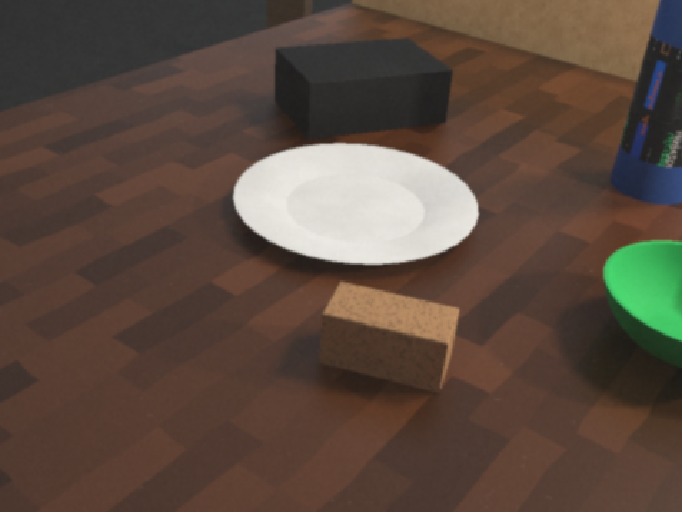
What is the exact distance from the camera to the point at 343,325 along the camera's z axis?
525 millimetres

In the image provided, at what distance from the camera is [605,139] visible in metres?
0.900

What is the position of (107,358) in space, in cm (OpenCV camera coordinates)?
(-15.8, 6.9, 53.9)

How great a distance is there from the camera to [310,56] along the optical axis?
0.882m

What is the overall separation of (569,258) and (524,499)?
278 mm

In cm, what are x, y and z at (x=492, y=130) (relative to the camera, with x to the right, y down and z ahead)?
(17.0, -14.0, 90.0)

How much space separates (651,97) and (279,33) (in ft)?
1.893

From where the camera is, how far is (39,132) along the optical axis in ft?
2.707

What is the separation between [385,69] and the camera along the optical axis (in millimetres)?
862

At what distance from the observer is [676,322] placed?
1.996 ft

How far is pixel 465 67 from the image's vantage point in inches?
42.11

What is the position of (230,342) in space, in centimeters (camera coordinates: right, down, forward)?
(-7.8, 6.1, 56.2)

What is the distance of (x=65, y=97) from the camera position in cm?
90.3

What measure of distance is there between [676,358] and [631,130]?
0.302 m

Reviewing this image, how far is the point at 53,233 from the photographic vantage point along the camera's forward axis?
2.182 feet
